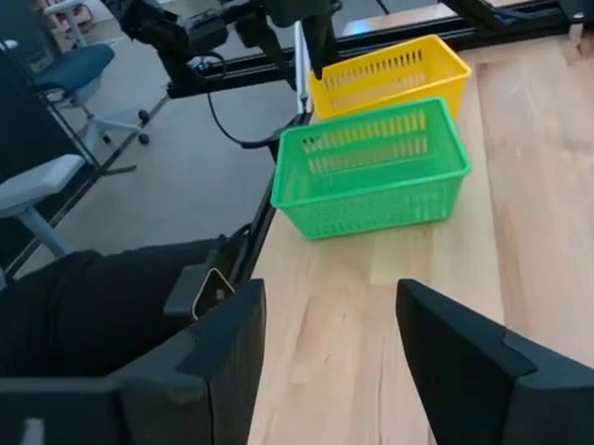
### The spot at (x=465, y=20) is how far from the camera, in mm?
About 508 millimeters

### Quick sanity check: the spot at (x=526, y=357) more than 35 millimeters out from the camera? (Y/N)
Y

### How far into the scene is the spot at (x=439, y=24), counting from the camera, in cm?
About 54.0 centimeters

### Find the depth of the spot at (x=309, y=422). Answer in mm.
About 249 millimeters

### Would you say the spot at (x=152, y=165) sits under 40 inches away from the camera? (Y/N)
N

